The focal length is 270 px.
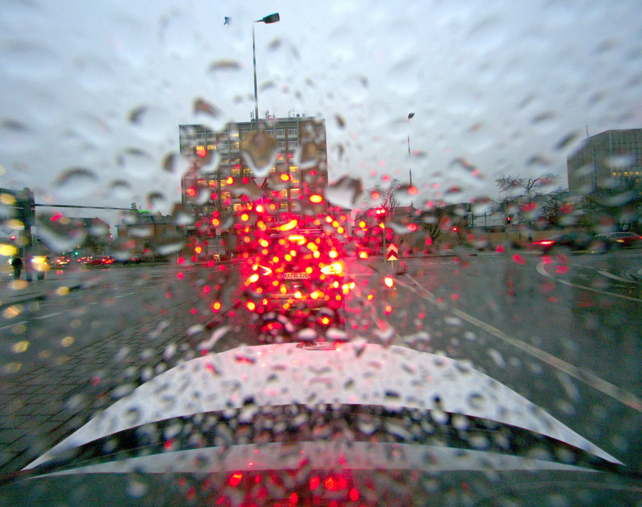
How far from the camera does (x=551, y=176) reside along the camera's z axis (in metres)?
43.7

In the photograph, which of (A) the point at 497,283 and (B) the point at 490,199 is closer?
(A) the point at 497,283

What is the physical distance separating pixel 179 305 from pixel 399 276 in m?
9.30

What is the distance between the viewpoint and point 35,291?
11.3 m

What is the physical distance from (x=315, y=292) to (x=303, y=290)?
0.73 feet

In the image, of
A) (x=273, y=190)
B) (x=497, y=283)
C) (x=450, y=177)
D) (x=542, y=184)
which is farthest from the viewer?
(x=542, y=184)

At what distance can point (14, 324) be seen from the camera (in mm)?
5811

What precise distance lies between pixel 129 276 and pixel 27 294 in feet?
160

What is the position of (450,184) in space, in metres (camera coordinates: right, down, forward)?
(5.51, -2.92, 11.55)

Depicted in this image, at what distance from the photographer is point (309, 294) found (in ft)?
15.7

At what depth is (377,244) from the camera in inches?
499

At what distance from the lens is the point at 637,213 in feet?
151

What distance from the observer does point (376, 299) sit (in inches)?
494

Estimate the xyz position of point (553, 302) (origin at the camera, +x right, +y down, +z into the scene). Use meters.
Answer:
(5.34, 1.10, 6.41)

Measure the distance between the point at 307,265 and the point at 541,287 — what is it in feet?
25.3

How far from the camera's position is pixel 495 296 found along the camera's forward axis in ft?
23.7

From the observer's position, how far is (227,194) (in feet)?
40.1

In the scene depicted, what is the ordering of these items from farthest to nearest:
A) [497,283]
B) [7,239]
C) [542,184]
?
[7,239] → [542,184] → [497,283]

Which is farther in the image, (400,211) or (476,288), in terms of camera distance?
(400,211)

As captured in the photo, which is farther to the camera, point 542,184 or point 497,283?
point 542,184

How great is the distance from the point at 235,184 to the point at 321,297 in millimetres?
9305

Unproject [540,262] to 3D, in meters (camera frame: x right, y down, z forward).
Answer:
(10.97, 0.43, 13.80)

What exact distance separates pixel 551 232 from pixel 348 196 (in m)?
60.1
